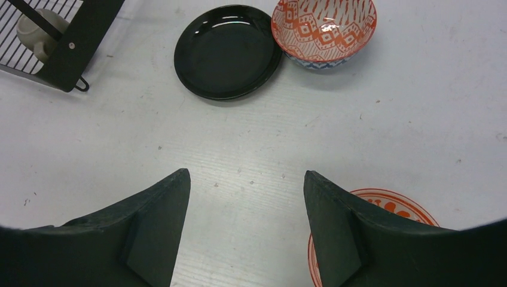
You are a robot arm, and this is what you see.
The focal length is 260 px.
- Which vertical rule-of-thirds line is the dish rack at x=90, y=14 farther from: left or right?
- Right
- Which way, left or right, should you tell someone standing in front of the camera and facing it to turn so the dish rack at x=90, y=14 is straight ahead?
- Right
